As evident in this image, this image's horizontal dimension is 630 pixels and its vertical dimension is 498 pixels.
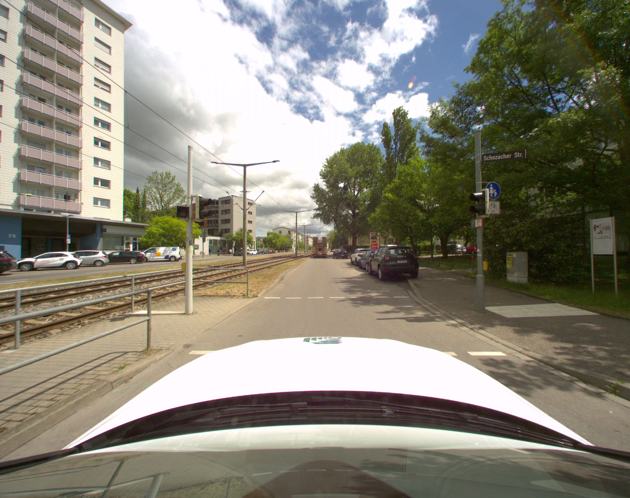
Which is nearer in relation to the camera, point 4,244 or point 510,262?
point 510,262

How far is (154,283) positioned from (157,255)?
22.5 meters

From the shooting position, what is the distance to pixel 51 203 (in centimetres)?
2835

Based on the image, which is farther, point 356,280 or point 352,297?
point 356,280

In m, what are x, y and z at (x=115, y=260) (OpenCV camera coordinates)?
(-22.41, 1.42, 25.90)

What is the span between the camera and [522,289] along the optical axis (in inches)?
293

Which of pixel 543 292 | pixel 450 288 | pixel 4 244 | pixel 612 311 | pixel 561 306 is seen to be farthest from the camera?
pixel 4 244

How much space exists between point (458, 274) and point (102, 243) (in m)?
39.9

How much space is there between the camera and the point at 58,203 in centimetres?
2884

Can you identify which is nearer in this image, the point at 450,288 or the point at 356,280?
the point at 450,288

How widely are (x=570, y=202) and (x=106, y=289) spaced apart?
662 inches

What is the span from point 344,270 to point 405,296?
9.29 metres

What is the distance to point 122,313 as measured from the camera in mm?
6074

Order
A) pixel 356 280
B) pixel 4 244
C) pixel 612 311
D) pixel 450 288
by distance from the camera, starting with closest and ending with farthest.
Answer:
pixel 612 311 → pixel 450 288 → pixel 356 280 → pixel 4 244

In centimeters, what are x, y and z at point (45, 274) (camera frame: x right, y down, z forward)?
(-1975, 191, 1699)

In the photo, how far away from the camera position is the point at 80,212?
101 feet

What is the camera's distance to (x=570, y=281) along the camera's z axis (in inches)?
320

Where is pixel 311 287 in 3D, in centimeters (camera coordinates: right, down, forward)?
(-32, 160, 948)

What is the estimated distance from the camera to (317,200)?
1698 inches

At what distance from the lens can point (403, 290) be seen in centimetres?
866

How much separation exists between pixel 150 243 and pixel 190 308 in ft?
103

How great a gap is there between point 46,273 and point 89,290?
12.9m

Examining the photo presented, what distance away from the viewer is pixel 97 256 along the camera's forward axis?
23.1 metres
